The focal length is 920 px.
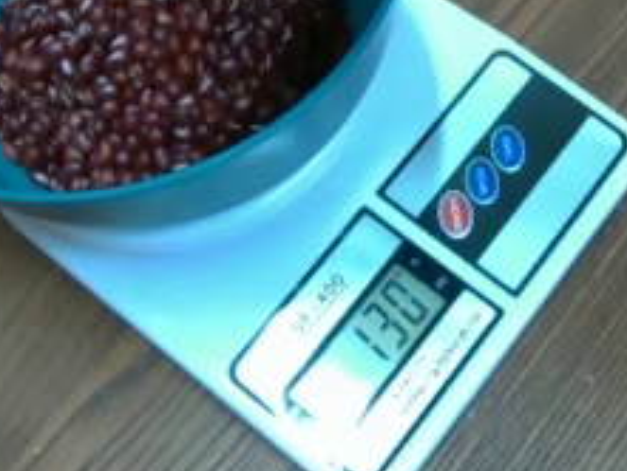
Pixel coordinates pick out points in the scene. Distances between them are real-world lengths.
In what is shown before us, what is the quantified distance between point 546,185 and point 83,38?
153mm

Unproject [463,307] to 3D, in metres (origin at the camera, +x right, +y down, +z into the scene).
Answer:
(0.047, 0.022, 0.283)

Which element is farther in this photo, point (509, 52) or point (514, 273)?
point (509, 52)

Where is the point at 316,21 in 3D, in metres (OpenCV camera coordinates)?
(0.001, -0.068, 0.291)

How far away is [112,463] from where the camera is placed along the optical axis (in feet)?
0.985

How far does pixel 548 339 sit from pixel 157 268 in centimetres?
12.6

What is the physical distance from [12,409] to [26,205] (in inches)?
4.40

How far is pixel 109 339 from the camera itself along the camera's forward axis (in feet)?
1.037

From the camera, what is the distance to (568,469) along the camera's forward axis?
27.6 cm

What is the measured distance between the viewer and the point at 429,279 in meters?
0.287

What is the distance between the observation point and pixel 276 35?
0.287 metres

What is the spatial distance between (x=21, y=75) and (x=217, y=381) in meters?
0.113

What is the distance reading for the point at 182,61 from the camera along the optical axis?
0.282 m

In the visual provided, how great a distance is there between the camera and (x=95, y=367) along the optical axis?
1.027 ft

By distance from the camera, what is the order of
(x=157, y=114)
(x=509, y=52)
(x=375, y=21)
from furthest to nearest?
(x=509, y=52), (x=157, y=114), (x=375, y=21)

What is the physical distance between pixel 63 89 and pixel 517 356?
164 millimetres

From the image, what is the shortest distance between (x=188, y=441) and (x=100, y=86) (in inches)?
4.46

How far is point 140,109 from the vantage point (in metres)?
0.283

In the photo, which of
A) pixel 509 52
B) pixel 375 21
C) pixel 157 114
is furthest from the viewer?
pixel 509 52

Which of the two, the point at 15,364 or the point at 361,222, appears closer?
the point at 361,222

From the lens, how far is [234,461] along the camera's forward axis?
0.965 ft

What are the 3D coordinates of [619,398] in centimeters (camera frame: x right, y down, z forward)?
(9.6, 5.1, 28.1)

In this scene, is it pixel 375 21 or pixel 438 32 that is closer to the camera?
pixel 375 21
